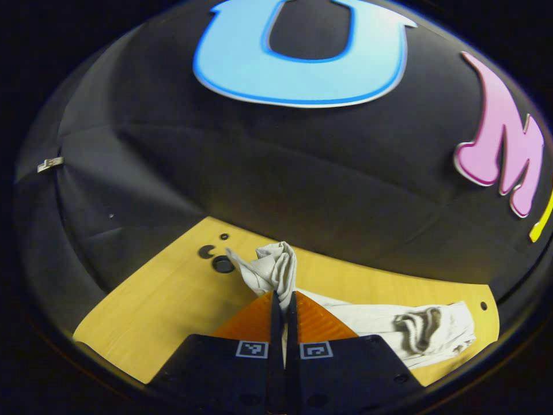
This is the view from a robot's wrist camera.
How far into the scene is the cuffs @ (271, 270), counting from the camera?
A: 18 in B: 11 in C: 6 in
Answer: C
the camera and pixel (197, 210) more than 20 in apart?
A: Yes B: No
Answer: B
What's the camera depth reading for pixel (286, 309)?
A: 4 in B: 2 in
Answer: A
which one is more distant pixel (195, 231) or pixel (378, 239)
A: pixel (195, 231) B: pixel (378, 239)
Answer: A
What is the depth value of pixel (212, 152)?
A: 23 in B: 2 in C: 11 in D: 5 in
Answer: C
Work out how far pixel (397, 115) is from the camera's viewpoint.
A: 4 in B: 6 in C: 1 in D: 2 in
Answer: B
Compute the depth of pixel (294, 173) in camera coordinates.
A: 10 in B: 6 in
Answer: A
